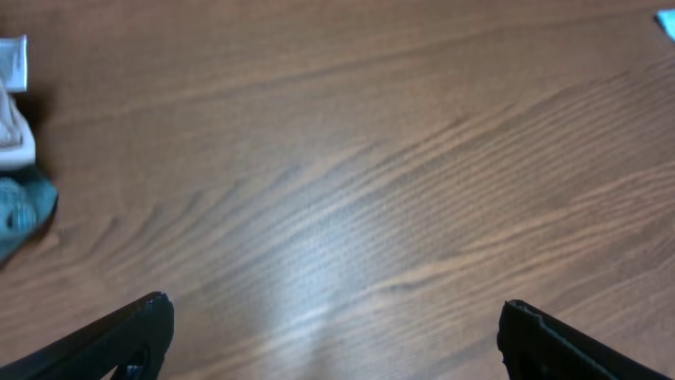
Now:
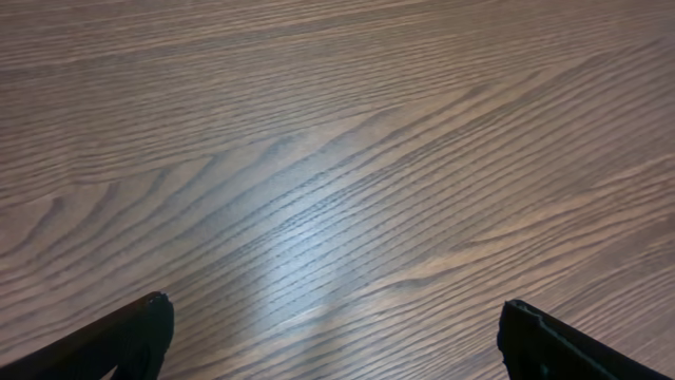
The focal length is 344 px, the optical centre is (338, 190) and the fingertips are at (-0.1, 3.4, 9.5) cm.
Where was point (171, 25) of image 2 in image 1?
[202, 78]
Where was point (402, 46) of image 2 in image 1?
[393, 87]
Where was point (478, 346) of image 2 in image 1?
[463, 342]
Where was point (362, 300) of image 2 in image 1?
[360, 301]
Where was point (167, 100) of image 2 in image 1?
[198, 139]
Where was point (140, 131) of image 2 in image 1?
[178, 163]
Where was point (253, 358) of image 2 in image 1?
[268, 348]
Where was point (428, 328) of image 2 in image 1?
[419, 326]
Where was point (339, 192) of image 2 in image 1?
[340, 210]
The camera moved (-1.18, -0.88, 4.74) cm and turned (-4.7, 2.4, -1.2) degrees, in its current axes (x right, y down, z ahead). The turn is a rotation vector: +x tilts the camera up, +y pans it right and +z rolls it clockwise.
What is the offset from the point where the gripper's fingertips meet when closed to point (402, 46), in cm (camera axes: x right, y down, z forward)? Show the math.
Same point in image 1: (393, 87)
Lens distortion: small
Without the rotation = (393, 87) rotated by (4.7, -2.4, 1.2) degrees = (382, 57)
Shift in x = 382 - 402 = -20 px
Pixels from centre = 382 - 338 = 44 px
Depth = (focal length · move right - pixels from centre · move ahead) / shift = (344 · (-1.18) - 44 · 4.74) / (-20) = (-405.92 - 208.56) / (-20) = -614.48 / (-20) = 30.7 cm
Right of the camera = (x - centre x) · depth / focal length = (402 - 338) · 30.7 / 344 = 5.7 cm
Down from the camera = (y - centre y) · depth / focal length = (46 - 190) · 30.7 / 344 = -12.9 cm
From the fingertips = (right, down, depth) - fingertips = (5.7, -12.9, 30.7) - (-0.1, 3.4, 9.5) = (5.8, -16.3, 21.2) cm
Would the fingertips close on that exact spot? no
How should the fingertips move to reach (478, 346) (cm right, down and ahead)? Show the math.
Same point in image 1: (463, 342)
Lens distortion: small
Without the rotation = (463, 342) rotated by (4.7, -2.4, 1.2) degrees = (440, 310)
Shift in x = 440 - 478 = -38 px
Pixels from centre = 440 - 338 = 102 px
Depth = (focal length · move right - pixels from centre · move ahead) / shift = (344 · (-1.18) - 102 · 4.74) / (-38) = (-405.92 - 483.48) / (-38) = -889.4 / (-38) = 23.4 cm
Right of the camera = (x - centre x) · depth / focal length = (478 - 338) · 23.4 / 344 = 9.5 cm
Down from the camera = (y - centre y) · depth / focal length = (346 - 190) · 23.4 / 344 = 10.6 cm
From the fingertips = (right, down, depth) - fingertips = (9.5, 10.6, 23.4) - (-0.1, 3.4, 9.5) = (9.6, 7.2, 13.9) cm
Would the fingertips close on that exact spot? no
